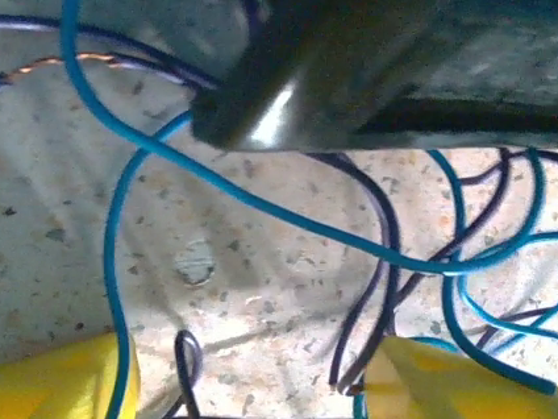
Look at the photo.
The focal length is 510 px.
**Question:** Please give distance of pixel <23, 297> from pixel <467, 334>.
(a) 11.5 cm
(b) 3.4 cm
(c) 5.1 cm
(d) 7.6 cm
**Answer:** a

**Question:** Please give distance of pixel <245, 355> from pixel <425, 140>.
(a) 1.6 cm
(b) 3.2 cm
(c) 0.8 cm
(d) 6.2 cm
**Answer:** d

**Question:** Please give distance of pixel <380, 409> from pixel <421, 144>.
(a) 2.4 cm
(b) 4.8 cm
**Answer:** b

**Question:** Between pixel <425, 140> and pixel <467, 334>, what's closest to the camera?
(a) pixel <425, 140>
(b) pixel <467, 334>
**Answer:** a

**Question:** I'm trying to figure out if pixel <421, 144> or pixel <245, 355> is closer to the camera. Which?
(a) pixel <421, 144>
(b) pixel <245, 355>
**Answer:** a

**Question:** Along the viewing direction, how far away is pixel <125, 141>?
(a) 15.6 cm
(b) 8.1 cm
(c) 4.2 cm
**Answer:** b

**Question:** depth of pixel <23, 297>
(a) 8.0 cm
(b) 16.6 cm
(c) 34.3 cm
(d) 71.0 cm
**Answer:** a

